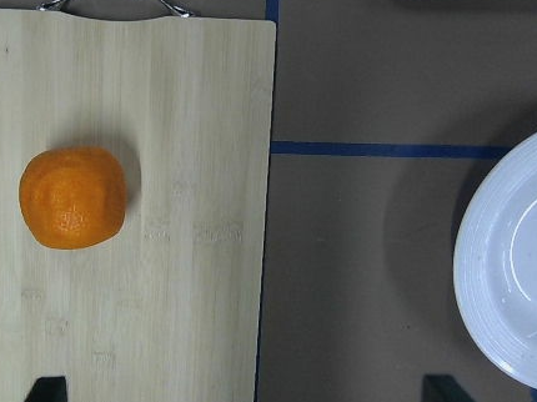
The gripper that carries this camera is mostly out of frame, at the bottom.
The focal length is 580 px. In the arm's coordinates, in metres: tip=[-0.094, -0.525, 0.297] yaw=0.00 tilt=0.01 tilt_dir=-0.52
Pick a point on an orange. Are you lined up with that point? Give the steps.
Orange: pixel (73, 196)
Spot straight below the gripper: (209, 211)
Gap right in the picture: about -0.091 m
Gap up in the picture: about 0.024 m
Picture right, in the arm's axes = (cos(yaw), sin(yaw)) = (cos(0.00), sin(0.00)) = (1.000, 0.000)
Picture up, in the arm's axes = (-sin(yaw), cos(yaw)) = (0.000, 1.000)
Move = gap right * picture right + gap up * picture up = -0.091 * (1.000, 0.000) + 0.024 * (0.000, 1.000) = (-0.091, 0.024) m
Target = tip + move = (-0.094, -0.525) + (-0.091, 0.024) = (-0.185, -0.501) m
Length of the move = sqrt((-0.091)^2 + 0.024^2) = 0.094 m
Lined up (within 0.02 m)? 0.094 >= 0.02, so no
